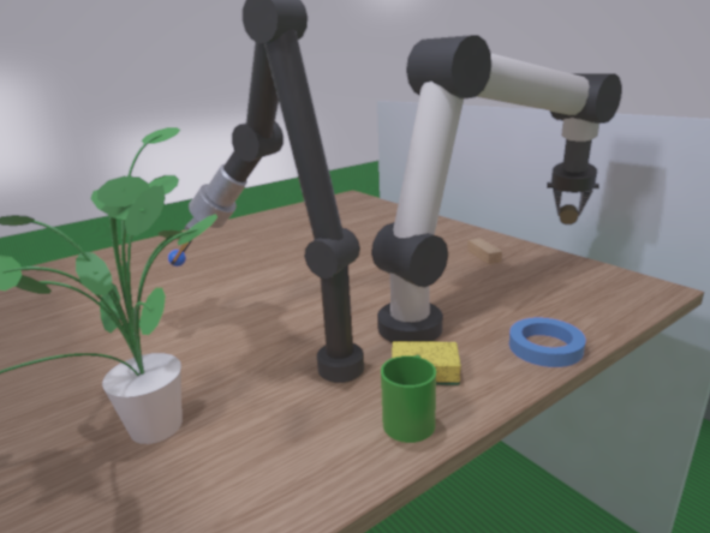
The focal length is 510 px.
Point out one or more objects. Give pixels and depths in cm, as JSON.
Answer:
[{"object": "mug", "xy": [409, 402], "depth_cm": 60.6}]

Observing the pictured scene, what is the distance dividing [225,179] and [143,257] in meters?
0.619

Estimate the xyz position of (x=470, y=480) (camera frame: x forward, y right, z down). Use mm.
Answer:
(1574, 359, 668)

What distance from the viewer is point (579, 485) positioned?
59.30 inches

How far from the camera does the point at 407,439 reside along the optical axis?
0.628m

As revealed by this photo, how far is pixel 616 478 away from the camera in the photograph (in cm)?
139.4

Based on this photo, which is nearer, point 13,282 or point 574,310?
point 13,282

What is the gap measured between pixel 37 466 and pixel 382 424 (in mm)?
435

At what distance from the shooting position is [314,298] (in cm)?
102.2

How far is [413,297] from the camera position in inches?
32.46

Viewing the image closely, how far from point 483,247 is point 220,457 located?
29.93 inches

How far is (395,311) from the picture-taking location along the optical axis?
2.780 ft

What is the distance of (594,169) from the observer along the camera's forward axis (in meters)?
1.017

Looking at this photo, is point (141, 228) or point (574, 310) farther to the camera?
point (574, 310)

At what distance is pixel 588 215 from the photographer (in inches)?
49.53

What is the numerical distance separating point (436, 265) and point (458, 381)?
7.29 inches

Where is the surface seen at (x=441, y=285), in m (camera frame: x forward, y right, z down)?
(1.049, 0.179, 0.039)

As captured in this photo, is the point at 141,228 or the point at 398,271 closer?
the point at 141,228
